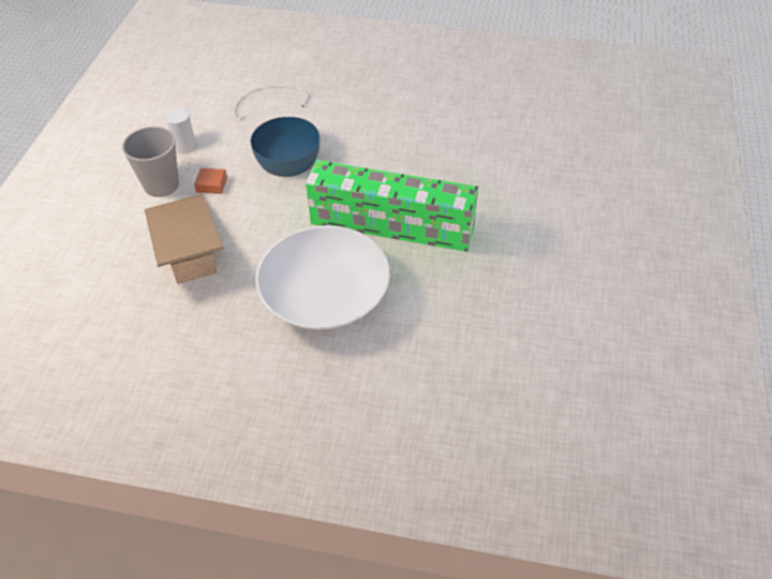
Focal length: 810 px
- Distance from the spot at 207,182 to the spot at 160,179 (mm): 69 mm
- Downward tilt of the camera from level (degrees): 50 degrees
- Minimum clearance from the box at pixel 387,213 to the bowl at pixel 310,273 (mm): 32 mm
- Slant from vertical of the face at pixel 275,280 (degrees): 50 degrees
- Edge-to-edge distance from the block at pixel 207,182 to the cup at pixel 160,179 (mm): 28 mm
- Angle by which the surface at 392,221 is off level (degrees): 90 degrees
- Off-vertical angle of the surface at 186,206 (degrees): 72 degrees
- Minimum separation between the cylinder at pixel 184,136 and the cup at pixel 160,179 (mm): 39 mm
